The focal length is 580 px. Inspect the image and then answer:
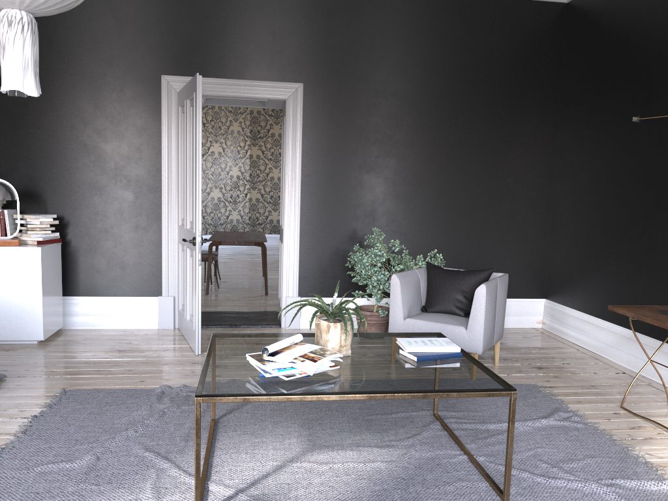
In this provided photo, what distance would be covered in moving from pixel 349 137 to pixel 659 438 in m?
3.87

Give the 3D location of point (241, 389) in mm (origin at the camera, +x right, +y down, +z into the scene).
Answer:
(-405, 560, 2538)

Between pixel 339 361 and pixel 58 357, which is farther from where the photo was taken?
pixel 58 357

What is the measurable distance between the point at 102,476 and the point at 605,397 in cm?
345

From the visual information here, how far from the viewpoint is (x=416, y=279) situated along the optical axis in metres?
4.91

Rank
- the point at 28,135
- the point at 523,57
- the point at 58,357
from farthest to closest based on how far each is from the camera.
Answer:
1. the point at 523,57
2. the point at 28,135
3. the point at 58,357

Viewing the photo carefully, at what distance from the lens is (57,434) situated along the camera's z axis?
3.34 metres

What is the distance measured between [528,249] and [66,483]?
5168 millimetres

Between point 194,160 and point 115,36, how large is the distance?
1.74 meters

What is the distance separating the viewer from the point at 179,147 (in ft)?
18.6

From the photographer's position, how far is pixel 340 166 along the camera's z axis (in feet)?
19.8

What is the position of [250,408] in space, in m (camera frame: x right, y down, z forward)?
(-0.55, 0.97, 3.82)

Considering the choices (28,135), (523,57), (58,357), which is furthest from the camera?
(523,57)

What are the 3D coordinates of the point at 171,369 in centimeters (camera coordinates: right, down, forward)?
(-130, 86, 461)

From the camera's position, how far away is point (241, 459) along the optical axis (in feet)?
10.1

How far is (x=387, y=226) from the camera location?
618 cm

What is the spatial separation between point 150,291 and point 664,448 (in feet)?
15.2

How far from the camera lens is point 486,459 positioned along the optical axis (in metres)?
3.18

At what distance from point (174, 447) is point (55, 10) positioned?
233 cm

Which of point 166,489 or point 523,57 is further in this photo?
point 523,57

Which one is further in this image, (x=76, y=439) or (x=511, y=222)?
(x=511, y=222)

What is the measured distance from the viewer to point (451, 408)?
3943mm

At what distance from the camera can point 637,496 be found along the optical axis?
2.83 metres
